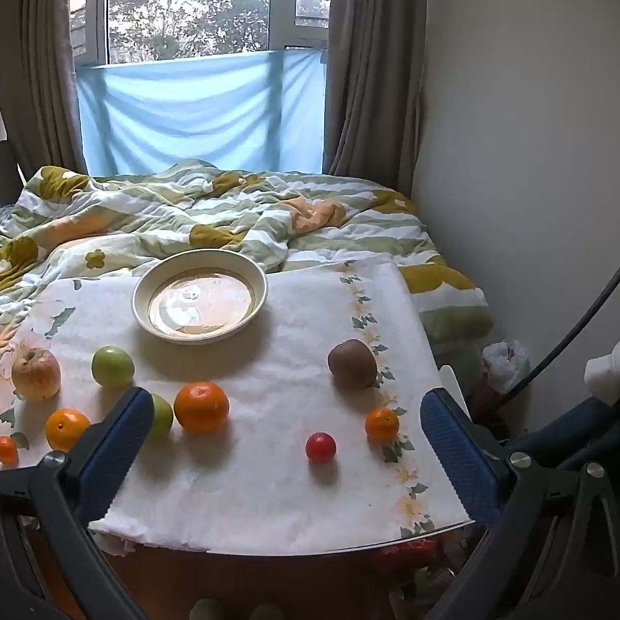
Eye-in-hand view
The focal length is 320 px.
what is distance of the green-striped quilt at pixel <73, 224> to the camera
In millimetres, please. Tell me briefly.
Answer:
I'd estimate 880 millimetres.
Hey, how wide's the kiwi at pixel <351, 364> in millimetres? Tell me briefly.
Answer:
My estimate is 52 millimetres.
